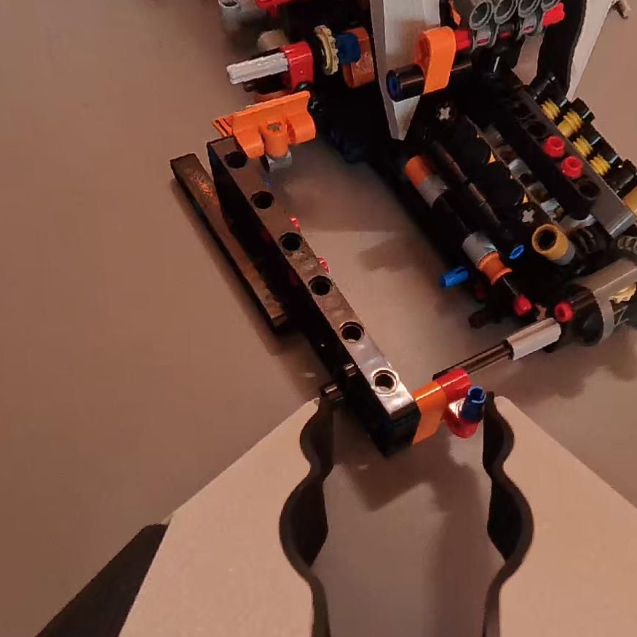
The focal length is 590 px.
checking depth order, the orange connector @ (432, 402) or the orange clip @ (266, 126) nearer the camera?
orange connector
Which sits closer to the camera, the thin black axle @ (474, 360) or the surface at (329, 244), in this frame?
thin black axle @ (474, 360)
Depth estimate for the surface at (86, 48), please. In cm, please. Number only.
24.8
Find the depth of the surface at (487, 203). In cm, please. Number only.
17.1
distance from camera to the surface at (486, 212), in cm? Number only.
17.1
